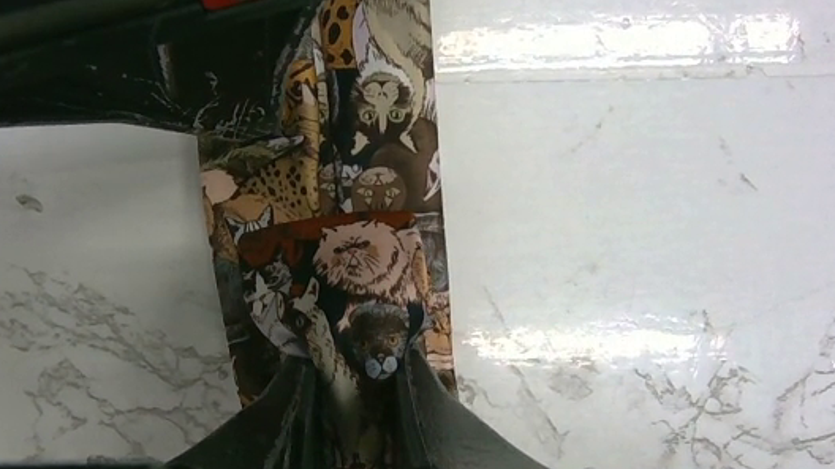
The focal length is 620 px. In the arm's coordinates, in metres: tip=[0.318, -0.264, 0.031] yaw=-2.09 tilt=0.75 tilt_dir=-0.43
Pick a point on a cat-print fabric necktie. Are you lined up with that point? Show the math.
Cat-print fabric necktie: pixel (364, 248)
Where the gripper would land if lowered straight down: (357, 351)
Offset right in the picture ≈ 0.003 m
Offset up in the picture ≈ 0.026 m
Picture right, in the arm's axes = (cos(yaw), sin(yaw)) = (cos(-2.09), sin(-2.09)) = (-0.496, -0.868)
Picture up, in the arm's axes = (-sin(yaw), cos(yaw)) = (0.868, -0.496)
Move = offset right × picture right + offset up × picture up = 0.003 × (-0.496, -0.868) + 0.026 × (0.868, -0.496) = (0.021, -0.015) m
Goal = tip + move = (0.318, -0.264) + (0.021, -0.015) = (0.339, -0.279) m
Length of the move = √(0.021² + (-0.015)²) = 0.026 m
Lined up (within 0.02 m)? 0.026 ≥ 0.02, so no
